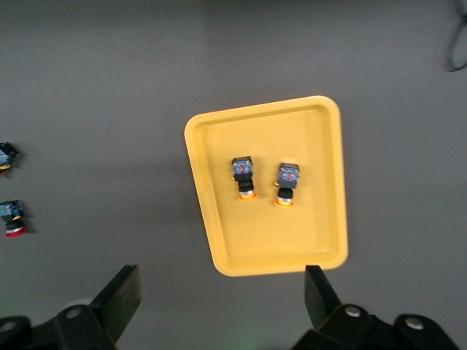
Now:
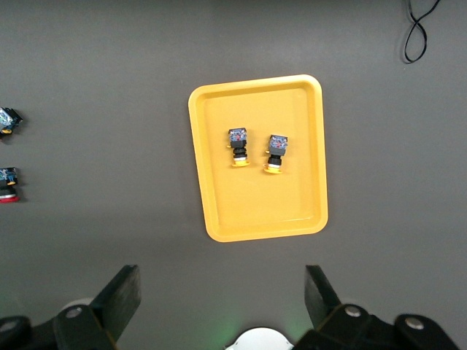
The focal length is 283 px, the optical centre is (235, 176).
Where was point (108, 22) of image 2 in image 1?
[91, 45]
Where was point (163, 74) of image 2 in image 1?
[155, 100]
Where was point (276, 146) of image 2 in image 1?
[287, 178]
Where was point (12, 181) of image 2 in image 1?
[17, 215]
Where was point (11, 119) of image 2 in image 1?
[6, 156]
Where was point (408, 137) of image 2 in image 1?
[448, 161]
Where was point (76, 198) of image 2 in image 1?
[80, 229]
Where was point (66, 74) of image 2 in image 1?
[55, 104]
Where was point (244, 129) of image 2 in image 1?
[248, 159]
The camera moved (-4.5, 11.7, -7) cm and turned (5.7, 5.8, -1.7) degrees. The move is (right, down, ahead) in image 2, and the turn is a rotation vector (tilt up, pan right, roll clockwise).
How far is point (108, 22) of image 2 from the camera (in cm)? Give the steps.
Match in image 1: (91, 45)
Lens distortion: small
Corrected for the turn = (91, 45) rotated by (-5.7, -5.8, 1.7) degrees = (64, 67)
Disparity in y = 67 - 22 = 45 px
Pixels from centre = 67 - 176 = -109 px
Depth = (focal length · move down - pixels from centre · move ahead) / disparity = (283 · 11.7 - (-109) · (-7)) / 45 = (3311.1 - 763) / 45 = 2548.1 / 45 = 56.6 cm
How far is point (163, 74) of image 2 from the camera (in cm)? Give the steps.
Match in image 1: (155, 100)
Lens distortion: small
Corrected for the turn = (155, 100) rotated by (-5.7, -5.8, 1.7) degrees = (127, 125)
Disparity in y = 125 - 74 = 51 px
Pixels from centre = 125 - 176 = -51 px
Depth = (focal length · move down - pixels from centre · move ahead) / disparity = (283 · 11.7 - (-51) · (-7)) / 51 = (3311.1 - 357) / 51 = 2954.1 / 51 = 57.9 cm
